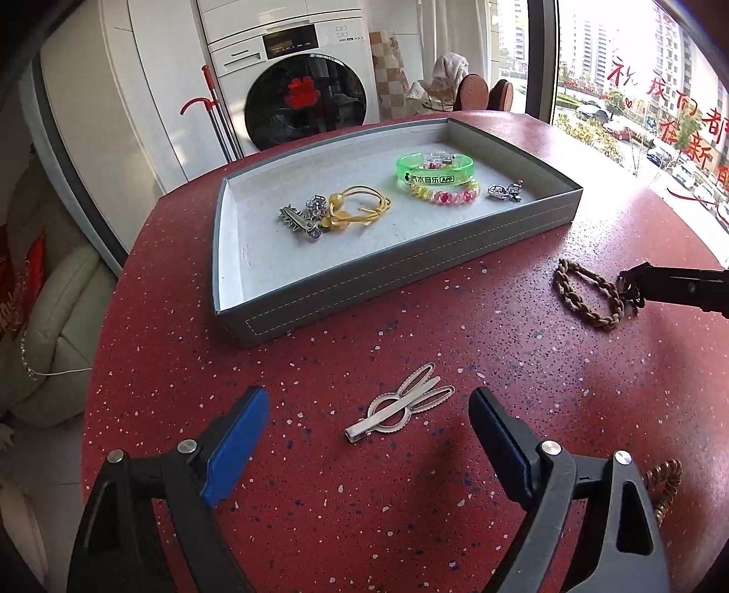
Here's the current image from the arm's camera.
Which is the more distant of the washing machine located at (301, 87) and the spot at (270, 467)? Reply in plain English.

The washing machine located at (301, 87) is deeper.

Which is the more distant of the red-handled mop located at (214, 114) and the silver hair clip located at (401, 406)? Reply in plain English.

The red-handled mop is deeper.

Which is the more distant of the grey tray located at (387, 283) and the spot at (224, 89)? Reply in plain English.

The spot at (224, 89) is deeper.

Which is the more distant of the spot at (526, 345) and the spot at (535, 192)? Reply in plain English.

The spot at (535, 192) is deeper.

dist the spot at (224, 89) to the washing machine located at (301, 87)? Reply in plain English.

About 298 mm apart.

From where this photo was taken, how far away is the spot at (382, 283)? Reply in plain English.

I'd say 162 mm.

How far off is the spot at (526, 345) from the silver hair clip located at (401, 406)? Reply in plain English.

They're about 79 mm apart.

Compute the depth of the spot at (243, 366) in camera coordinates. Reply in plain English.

I'd estimate 153 mm.

